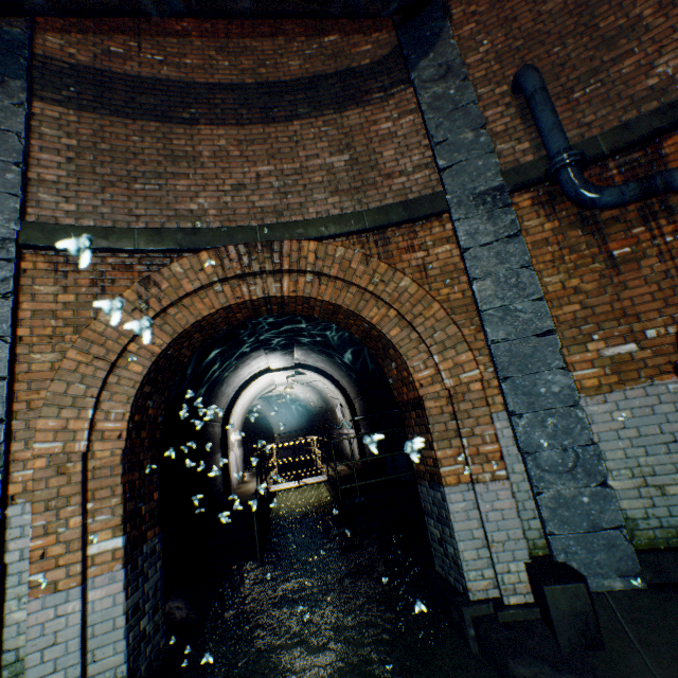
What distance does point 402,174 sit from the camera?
459 centimetres

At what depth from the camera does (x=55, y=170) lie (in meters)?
3.93

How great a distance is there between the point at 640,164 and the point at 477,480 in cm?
385

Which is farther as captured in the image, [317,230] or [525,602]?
[317,230]

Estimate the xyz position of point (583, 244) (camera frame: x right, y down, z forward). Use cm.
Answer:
(274, -107, 381)

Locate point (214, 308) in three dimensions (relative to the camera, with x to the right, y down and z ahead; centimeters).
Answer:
(-150, -36, 407)

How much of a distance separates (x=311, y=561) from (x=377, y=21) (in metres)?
9.54

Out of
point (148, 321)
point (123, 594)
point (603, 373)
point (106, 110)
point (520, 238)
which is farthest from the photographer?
point (106, 110)

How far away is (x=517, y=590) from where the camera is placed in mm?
3287

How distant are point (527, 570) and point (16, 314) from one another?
5560 millimetres

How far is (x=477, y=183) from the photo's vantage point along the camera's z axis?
13.5 ft

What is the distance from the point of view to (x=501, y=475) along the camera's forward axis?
3.52 metres

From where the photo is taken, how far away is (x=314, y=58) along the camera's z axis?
5195mm

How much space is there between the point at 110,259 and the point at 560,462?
5.28m

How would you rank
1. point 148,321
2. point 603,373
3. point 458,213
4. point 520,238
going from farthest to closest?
point 458,213
point 520,238
point 603,373
point 148,321

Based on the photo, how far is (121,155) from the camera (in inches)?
168

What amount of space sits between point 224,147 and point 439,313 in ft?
12.1

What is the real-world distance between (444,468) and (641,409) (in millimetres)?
2027

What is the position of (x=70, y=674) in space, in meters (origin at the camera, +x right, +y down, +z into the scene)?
(-2.17, 2.71, 2.74)

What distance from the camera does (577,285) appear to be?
148 inches

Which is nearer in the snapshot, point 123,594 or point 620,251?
point 123,594

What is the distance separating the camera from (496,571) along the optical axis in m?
3.35
